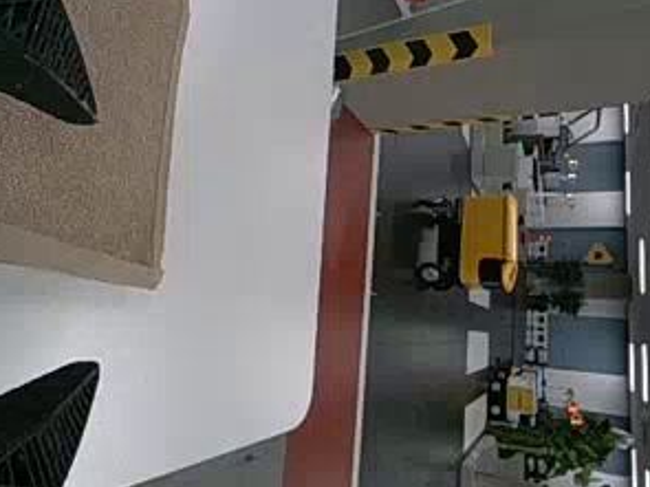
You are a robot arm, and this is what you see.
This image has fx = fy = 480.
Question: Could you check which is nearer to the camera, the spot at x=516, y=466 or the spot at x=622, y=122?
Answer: The spot at x=516, y=466

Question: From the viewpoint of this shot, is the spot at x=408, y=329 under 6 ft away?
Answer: No

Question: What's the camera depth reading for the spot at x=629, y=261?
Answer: Around 42.3 ft

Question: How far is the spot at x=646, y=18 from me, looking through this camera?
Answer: Around 6.0 ft

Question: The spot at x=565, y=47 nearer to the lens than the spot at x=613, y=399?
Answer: Yes

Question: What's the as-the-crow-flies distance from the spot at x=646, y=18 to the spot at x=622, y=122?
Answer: Around 40.4 ft

